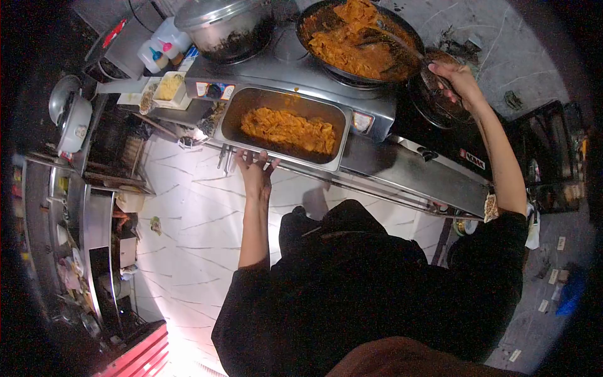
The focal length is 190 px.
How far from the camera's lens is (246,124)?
51.6 cm

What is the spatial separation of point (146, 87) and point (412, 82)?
1.178 m

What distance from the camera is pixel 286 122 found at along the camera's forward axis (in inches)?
20.99

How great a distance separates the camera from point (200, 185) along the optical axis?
144.6 centimetres

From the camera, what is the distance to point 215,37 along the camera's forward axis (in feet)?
1.220

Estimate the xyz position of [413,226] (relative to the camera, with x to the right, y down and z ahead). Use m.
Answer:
(0.933, 0.377, 1.480)

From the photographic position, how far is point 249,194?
37.7 centimetres

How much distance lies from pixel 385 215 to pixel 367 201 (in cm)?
43.0

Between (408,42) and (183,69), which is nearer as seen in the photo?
(408,42)

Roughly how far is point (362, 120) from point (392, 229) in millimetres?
1433

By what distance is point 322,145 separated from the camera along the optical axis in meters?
0.525

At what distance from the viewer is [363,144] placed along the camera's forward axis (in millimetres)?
571

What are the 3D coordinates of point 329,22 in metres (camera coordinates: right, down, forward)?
(0.071, -0.521, 0.455)

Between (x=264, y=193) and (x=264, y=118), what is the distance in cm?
25.7

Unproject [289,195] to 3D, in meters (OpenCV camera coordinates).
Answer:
(-0.134, 0.086, 1.472)

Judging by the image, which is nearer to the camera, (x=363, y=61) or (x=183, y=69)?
(x=363, y=61)

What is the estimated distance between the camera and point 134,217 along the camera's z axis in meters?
1.479

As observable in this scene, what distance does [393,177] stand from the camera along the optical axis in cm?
60.1

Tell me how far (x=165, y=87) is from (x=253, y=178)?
65.7cm

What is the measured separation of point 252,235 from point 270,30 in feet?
2.155
